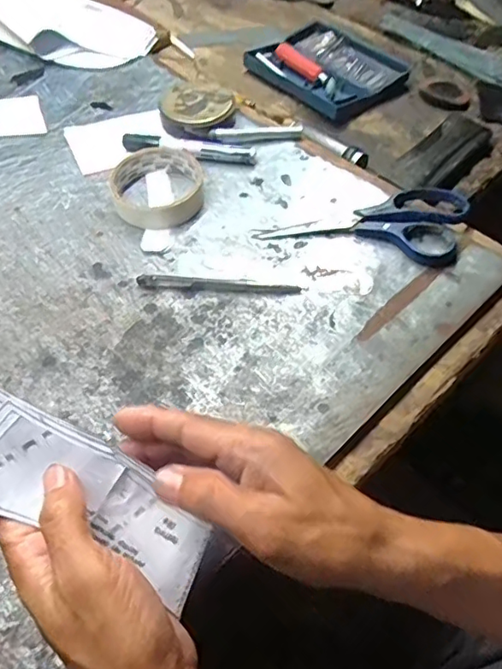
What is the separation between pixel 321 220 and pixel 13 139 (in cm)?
33.0

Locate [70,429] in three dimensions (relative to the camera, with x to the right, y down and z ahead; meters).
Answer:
(-0.093, 0.049, 0.290)

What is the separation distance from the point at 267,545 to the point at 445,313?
9.84 inches

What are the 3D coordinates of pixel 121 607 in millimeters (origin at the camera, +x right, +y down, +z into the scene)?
(-55, 116, 241)

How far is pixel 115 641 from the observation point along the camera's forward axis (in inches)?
9.29

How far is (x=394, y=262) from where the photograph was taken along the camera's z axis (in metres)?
0.47

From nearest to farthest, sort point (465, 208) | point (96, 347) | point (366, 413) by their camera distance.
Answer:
1. point (366, 413)
2. point (96, 347)
3. point (465, 208)

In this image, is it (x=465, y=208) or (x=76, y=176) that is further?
(x=76, y=176)

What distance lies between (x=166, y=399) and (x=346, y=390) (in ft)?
0.42

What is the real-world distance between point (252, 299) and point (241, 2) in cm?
55.4

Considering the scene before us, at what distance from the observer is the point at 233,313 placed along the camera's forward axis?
17.51 inches

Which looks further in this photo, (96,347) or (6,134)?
(6,134)

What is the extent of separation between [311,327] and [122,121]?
1.040ft

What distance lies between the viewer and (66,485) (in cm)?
27.3

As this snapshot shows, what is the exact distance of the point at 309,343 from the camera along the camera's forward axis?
0.42 metres

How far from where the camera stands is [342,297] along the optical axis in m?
0.45

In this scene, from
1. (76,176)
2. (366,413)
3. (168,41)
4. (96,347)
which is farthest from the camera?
(168,41)

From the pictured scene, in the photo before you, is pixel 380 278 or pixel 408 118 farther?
pixel 408 118

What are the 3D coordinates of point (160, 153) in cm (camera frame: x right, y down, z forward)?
(-8.6, -17.2, 53.2)

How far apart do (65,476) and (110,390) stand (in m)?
0.14

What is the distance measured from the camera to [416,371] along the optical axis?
408 millimetres

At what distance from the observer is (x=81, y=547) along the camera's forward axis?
9.84 inches

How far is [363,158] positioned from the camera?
55.7cm
